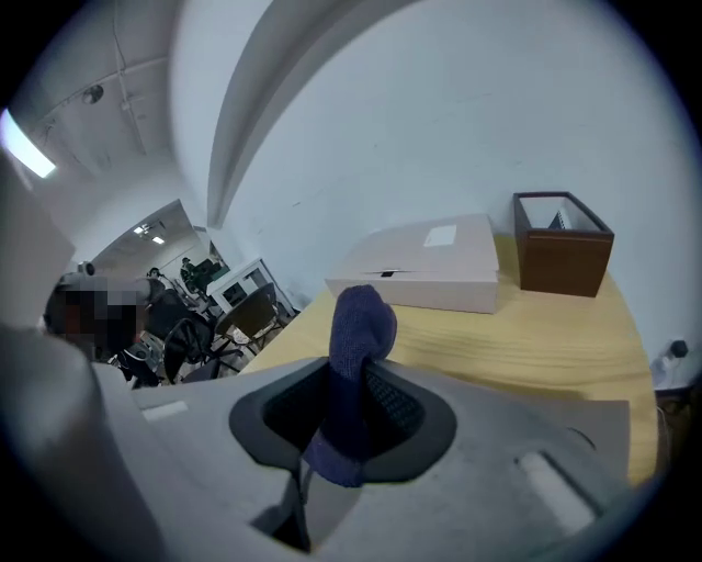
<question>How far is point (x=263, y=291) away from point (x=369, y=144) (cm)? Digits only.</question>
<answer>97.2</answer>
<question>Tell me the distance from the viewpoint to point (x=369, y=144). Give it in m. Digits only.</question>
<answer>0.367</answer>
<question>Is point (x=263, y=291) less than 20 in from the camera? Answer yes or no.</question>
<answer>no</answer>
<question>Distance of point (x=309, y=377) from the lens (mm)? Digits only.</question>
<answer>77</answer>
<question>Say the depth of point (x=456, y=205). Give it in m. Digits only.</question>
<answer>0.334</answer>
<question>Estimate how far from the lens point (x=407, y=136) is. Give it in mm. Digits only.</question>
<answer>304</answer>
